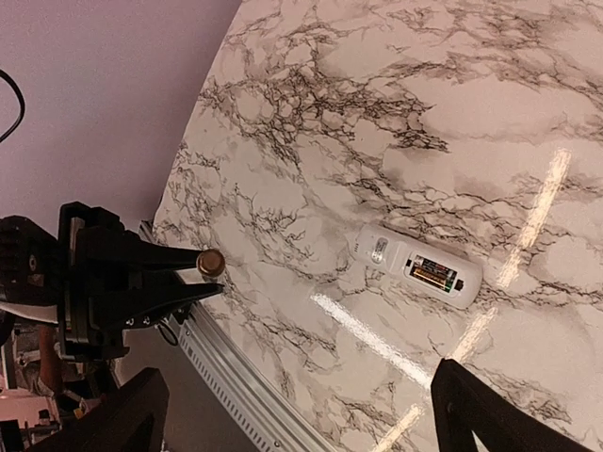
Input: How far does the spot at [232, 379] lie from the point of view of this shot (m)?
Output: 0.491 meters
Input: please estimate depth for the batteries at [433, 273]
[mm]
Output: 291 millimeters
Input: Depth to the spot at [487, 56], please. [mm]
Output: 279 millimeters
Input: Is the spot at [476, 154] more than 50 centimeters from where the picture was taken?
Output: no
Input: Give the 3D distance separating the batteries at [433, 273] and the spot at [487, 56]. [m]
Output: 0.244 meters
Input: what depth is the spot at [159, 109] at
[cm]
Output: 67.5 centimeters
